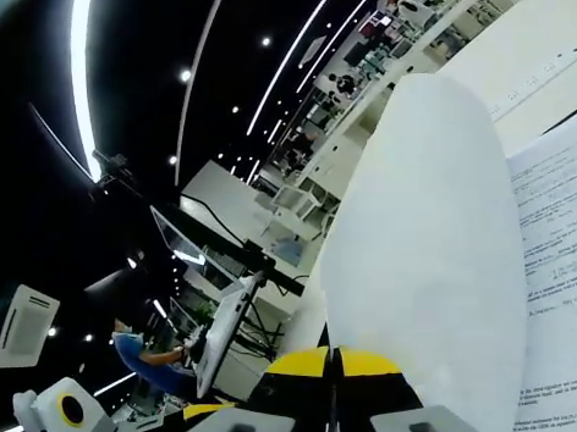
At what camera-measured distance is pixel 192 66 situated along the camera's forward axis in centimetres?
253.8

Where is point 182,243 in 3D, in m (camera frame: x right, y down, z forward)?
(-0.225, 0.054, 0.512)

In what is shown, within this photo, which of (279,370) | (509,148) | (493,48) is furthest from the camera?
(493,48)

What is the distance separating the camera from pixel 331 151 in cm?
260.2

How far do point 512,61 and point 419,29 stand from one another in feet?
13.521

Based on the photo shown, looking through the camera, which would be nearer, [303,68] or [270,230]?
[270,230]

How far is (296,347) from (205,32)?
3001mm

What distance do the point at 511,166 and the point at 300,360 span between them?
0.265m

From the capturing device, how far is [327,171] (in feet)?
9.093

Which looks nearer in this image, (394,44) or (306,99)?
(394,44)

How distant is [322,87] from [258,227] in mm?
3443

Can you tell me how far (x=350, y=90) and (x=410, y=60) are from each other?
3491 millimetres

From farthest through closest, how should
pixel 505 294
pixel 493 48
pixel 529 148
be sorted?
pixel 493 48 → pixel 529 148 → pixel 505 294

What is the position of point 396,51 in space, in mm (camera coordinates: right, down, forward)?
(1416, -2393, 2904)

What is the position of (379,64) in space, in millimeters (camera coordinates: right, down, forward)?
(1765, -3260, 4520)

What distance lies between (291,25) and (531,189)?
514.1 centimetres

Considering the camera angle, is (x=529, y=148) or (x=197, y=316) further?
(x=197, y=316)

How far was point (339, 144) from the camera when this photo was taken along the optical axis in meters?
2.504

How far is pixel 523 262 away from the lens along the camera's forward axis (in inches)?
4.99

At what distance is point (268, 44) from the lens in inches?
153.41

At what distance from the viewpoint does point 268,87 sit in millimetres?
4901

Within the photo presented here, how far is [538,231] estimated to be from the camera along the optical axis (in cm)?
12.5

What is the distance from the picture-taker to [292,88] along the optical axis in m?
5.457
